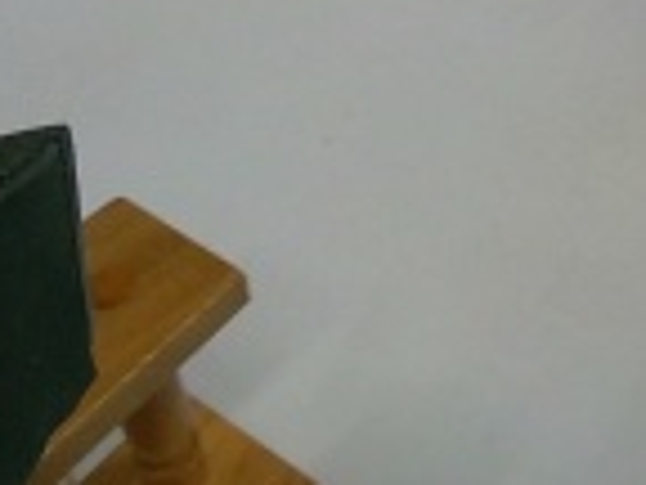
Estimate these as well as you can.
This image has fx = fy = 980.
Q: I'd like to know the distance between the point at 540,397 and the point at 446,181. Answer in meters. Roughly is fine.
A: 0.08 m
Q: I'd like to know the distance between the point at 47,271 and the point at 2,163. Answer in meters. Roughly is fine.
A: 0.01 m
Q: I'd like to know the distance between the point at 150,24 and the point at 307,11. Answer in meters. Roughly is fine.
A: 0.06 m
Q: Is the point at 2,163 farther from the camera than the point at 307,11, or is it the other way around?
A: The point at 307,11
